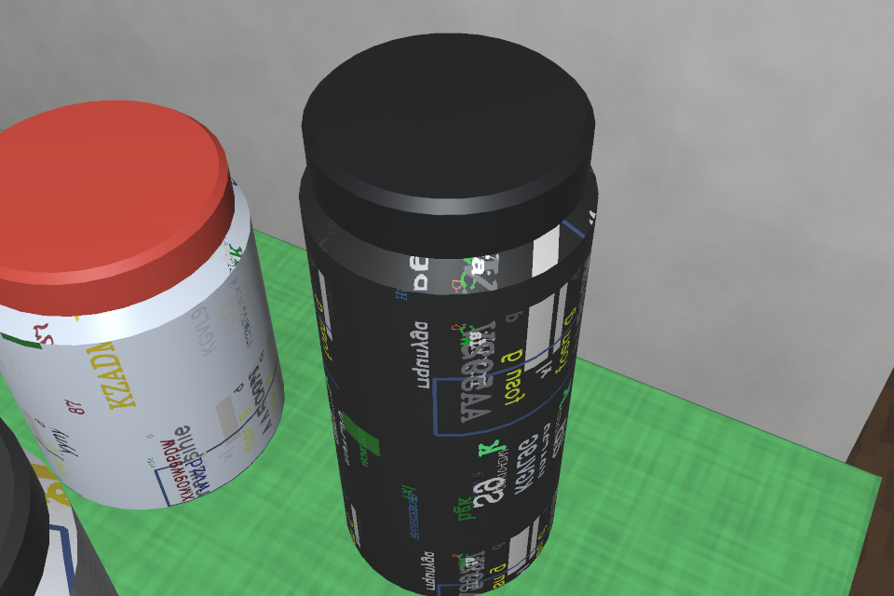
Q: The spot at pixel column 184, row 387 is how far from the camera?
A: Approx. 26.8 centimetres
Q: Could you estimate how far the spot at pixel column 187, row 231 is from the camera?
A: Approx. 24.4 centimetres
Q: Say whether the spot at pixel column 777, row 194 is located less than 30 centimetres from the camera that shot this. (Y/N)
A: N
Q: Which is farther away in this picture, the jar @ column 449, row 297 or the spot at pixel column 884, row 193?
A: The spot at pixel column 884, row 193
